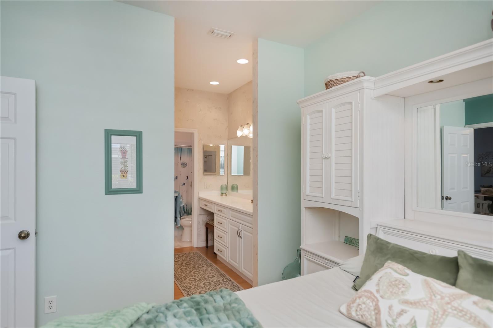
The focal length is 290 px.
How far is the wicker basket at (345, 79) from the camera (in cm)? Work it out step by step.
Opposite edges: (324, 85), (364, 71)
Real size ≈ 34.7 cm
Size in pixels = √((364 − 324)² + (85 − 71)²) = 42 px
Depth = focal length × real size ÷ size in pixels = 290 × 34.7 ÷ 42 = 239.6 cm
